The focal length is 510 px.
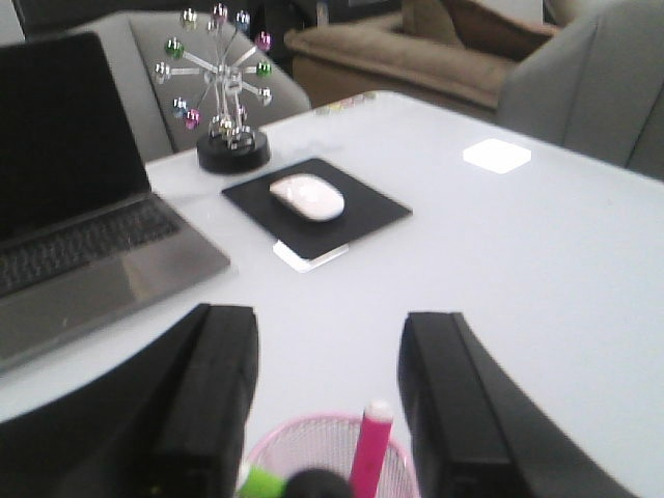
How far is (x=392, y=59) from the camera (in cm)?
151.7

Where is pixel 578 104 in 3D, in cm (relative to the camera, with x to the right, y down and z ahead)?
(48.1, -23.8, 100.5)

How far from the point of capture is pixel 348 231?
587mm

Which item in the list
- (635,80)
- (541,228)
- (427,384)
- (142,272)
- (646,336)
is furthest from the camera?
(635,80)

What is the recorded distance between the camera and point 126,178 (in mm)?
646

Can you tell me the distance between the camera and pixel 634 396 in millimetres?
400

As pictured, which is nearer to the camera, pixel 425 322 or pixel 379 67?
pixel 425 322

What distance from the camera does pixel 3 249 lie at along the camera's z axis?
569 millimetres

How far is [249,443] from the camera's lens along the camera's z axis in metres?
0.376

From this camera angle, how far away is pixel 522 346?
44.5cm

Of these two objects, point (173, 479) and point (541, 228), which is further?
point (541, 228)

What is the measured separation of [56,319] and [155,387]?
46.1 cm

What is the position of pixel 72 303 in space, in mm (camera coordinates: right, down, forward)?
(-250, 74, 492)

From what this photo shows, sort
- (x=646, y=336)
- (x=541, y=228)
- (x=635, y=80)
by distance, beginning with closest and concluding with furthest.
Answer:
(x=646, y=336), (x=541, y=228), (x=635, y=80)

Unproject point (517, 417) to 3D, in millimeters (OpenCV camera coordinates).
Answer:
(28, 30, 79)

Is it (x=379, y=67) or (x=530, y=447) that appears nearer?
(x=530, y=447)

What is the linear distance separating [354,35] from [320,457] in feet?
4.855

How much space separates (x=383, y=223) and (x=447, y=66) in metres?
0.974

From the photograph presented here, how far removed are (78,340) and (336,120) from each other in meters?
0.549

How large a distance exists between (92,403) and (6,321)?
48.5 centimetres

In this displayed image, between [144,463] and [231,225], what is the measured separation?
0.546 m

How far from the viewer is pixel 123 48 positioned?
884 millimetres

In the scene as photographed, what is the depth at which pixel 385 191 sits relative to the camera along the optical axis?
666 millimetres
